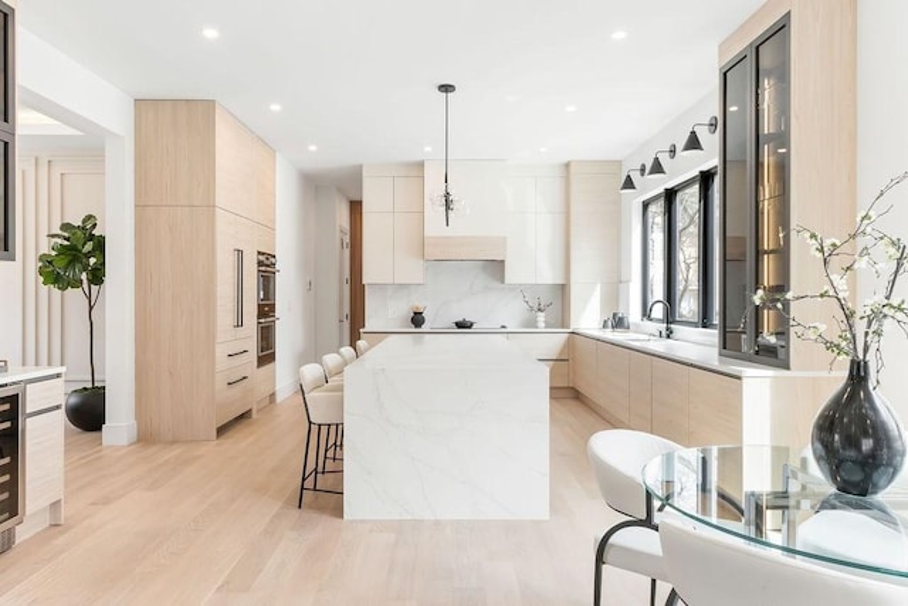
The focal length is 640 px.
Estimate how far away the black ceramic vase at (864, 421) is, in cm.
156.2
